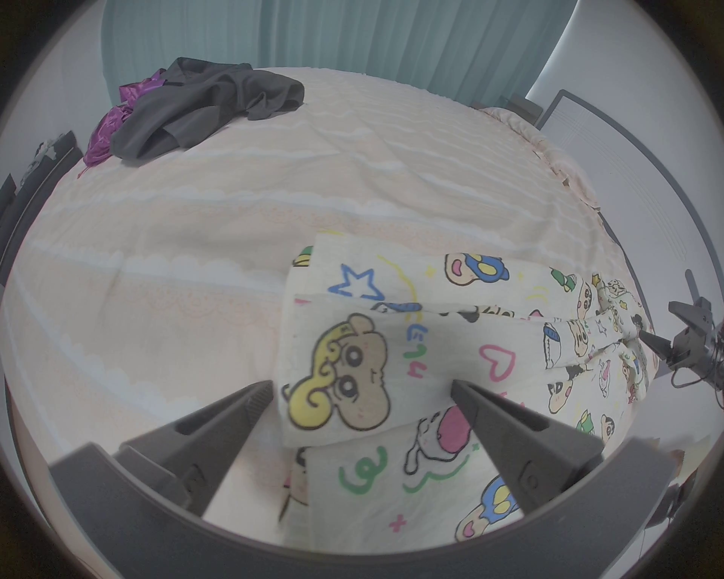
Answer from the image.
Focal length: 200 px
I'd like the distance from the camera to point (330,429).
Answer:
It's 2.7 in away.
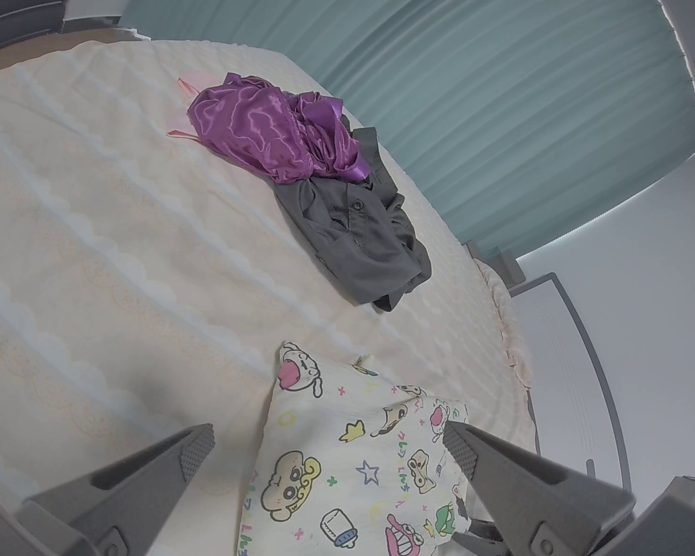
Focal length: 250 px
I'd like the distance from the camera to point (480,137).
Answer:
It's 49.6 in away.
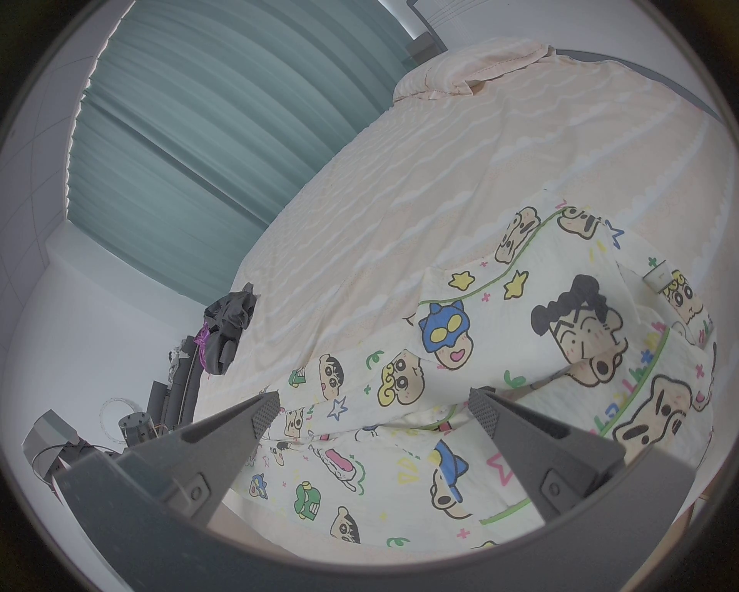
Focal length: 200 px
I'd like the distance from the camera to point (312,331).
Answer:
It's 11.6 in away.
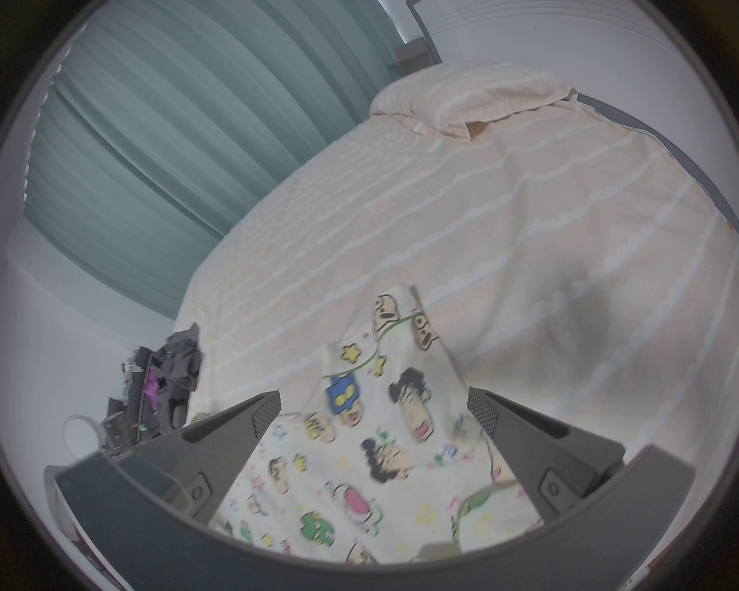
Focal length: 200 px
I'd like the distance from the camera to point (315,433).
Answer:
It's 8.0 in away.
